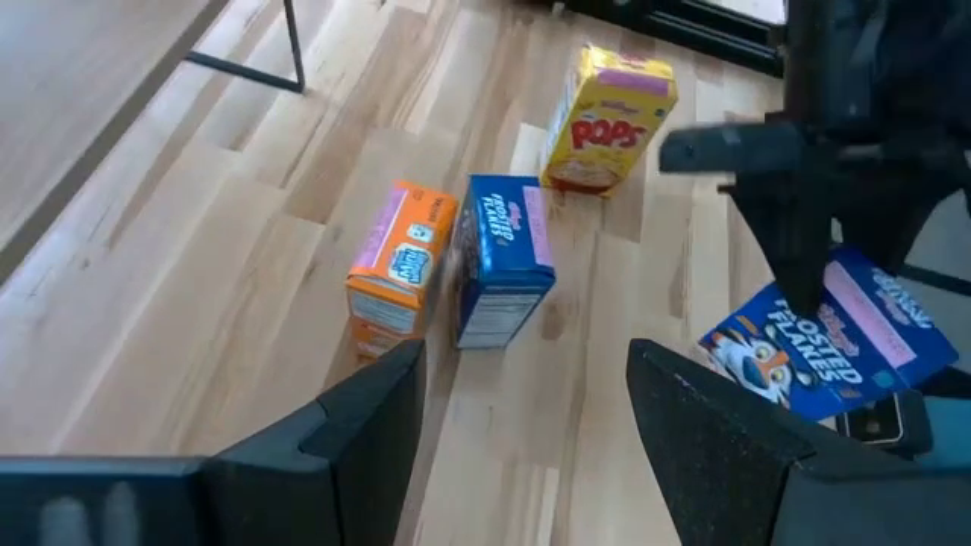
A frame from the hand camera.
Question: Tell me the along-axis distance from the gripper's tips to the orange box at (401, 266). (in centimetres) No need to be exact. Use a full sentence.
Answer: In the gripper's forward direction, the gap from the tips to the orange box at (401, 266) measures 14 cm.

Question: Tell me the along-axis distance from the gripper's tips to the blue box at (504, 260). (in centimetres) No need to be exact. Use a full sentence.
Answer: In the gripper's forward direction, the gap from the tips to the blue box at (504, 260) measures 16 cm.

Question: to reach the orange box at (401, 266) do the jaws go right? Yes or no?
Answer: no

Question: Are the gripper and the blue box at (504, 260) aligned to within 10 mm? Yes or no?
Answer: no

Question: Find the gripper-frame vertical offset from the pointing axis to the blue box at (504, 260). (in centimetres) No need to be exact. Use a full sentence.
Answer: The up/down move of the end effector in its own frame that lines it up with the blue box at (504, 260) is 3 cm down.

